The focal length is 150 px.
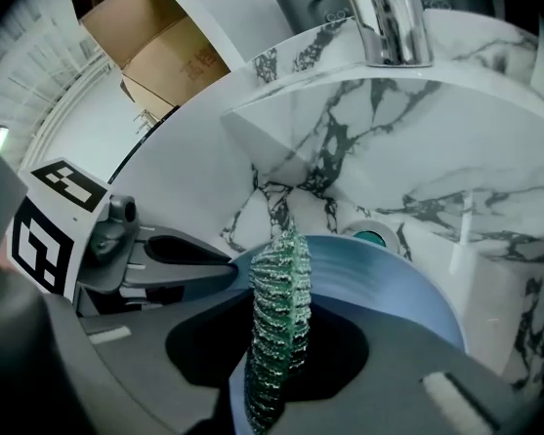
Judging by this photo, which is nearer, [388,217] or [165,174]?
[388,217]

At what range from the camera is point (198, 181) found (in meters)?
0.19

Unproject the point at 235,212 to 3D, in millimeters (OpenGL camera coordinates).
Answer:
(-62, 9, -249)

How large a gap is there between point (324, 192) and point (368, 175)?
0.07m

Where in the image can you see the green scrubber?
(277, 314)

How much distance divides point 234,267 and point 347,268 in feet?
0.35

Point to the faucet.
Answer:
[389,21]

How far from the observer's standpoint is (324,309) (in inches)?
2.77

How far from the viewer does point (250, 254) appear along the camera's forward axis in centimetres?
14.6

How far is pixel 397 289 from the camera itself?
8.3cm

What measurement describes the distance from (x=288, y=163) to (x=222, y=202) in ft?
0.40

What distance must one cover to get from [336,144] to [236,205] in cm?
18.3

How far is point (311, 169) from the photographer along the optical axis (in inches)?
6.18

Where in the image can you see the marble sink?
(447, 169)

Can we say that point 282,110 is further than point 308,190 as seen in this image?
No

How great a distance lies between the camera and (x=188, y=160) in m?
0.17

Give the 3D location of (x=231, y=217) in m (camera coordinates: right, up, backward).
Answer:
(-0.069, 0.001, -0.248)

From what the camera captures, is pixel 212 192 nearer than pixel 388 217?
No

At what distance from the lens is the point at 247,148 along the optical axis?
8.00 inches

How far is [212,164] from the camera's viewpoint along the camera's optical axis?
7.59 inches
